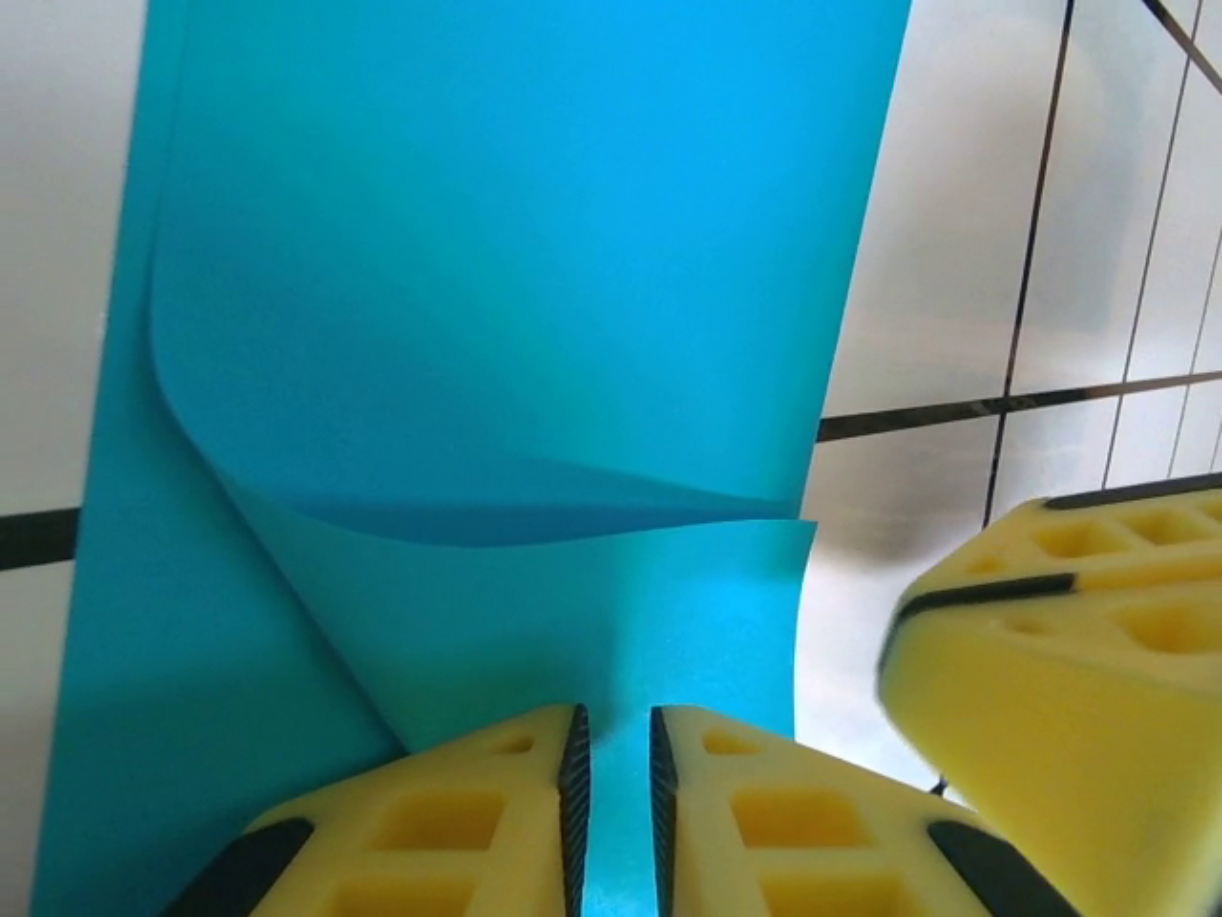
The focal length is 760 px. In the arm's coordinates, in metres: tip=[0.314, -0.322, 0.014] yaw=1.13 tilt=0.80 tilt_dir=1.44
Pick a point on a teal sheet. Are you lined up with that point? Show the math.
Teal sheet: at (482, 277)
Going straight down, the gripper lands at: (592, 722)
Offset right in the image ≈ -0.013 m
Offset up in the image ≈ 0.056 m
Image right, in the arm's axes = (cos(yaw), sin(yaw)) = (cos(1.13), sin(1.13)) = (0.427, 0.904)
Image up, in the arm's axes = (-sin(yaw), cos(yaw)) = (-0.904, 0.427)
Move = offset right × image right + offset up × image up = -0.013 × (0.427, 0.904) + 0.056 × (-0.904, 0.427) = (-0.056, 0.012) m
New position = tip + move = (0.314, -0.322) + (-0.056, 0.012) = (0.258, -0.310) m
Length of the move = √((-0.056)² + 0.012²) = 0.057 m
Lined up (within 0.02 m)? 0.057 ≥ 0.02, so no
